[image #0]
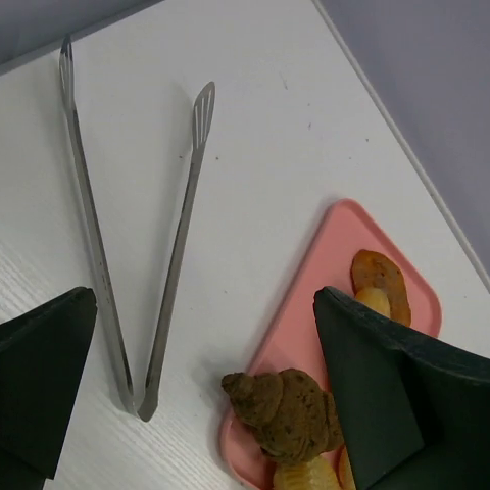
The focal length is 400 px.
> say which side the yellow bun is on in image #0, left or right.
right
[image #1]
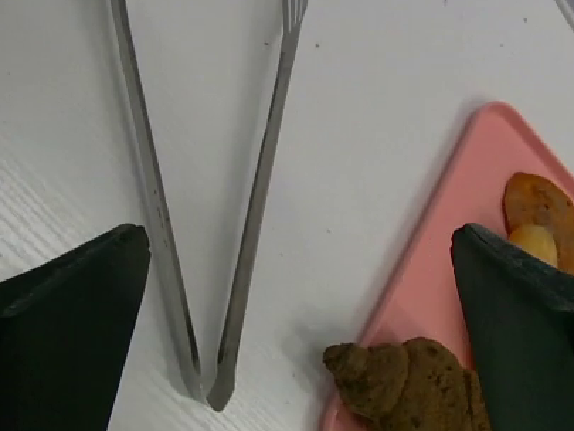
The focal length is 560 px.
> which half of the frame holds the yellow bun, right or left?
right
